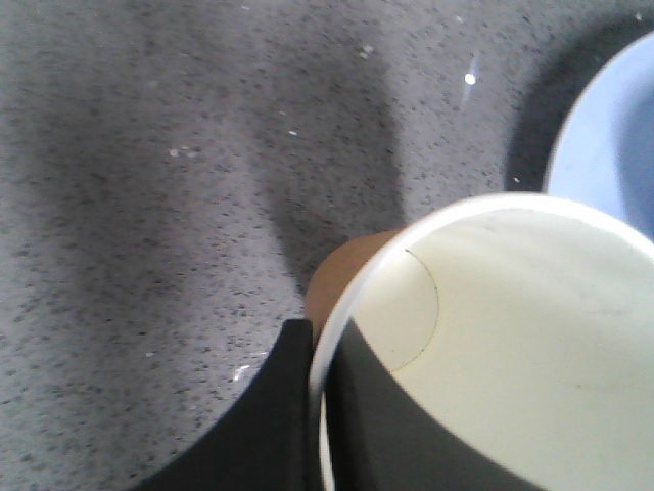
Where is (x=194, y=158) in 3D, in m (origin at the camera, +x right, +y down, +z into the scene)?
(-0.058, -0.031, 0.241)

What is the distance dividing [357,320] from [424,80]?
13.3cm

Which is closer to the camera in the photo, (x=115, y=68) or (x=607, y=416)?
(x=607, y=416)

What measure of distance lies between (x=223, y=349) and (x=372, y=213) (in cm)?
9.7

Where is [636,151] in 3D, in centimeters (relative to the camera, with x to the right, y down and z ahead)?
(16.9, -3.8, 27.0)

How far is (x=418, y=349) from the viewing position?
0.206 m

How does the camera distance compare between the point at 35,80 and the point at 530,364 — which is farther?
the point at 35,80

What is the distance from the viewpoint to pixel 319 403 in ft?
0.312

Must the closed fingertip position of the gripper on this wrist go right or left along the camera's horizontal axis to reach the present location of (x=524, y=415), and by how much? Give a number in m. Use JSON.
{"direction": "right", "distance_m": 0.057}

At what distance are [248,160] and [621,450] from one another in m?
0.183

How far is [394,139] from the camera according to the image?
10.10 inches

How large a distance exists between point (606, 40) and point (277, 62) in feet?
0.595

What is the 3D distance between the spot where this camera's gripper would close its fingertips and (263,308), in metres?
0.122

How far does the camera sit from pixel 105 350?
227 millimetres

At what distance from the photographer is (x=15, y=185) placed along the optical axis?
0.746 ft

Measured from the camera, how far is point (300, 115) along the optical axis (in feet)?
0.822

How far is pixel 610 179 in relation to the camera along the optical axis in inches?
10.48

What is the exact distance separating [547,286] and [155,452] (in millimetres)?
181

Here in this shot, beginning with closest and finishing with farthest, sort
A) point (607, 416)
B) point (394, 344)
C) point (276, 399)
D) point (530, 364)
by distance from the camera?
1. point (276, 399)
2. point (607, 416)
3. point (530, 364)
4. point (394, 344)

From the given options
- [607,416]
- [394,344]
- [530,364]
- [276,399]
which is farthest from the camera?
[394,344]

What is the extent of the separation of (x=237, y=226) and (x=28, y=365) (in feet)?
0.356

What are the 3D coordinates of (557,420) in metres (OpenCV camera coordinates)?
(0.063, 0.052, 0.134)

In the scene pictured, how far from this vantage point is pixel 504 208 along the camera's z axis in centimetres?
10.1

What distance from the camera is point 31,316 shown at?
223mm

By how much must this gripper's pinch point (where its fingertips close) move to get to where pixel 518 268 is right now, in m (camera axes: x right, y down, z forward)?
(0.058, -0.017, 0.026)

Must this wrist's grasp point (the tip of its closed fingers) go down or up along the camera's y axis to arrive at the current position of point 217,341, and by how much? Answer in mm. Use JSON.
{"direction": "down", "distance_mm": 25}

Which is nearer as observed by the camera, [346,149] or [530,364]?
[530,364]
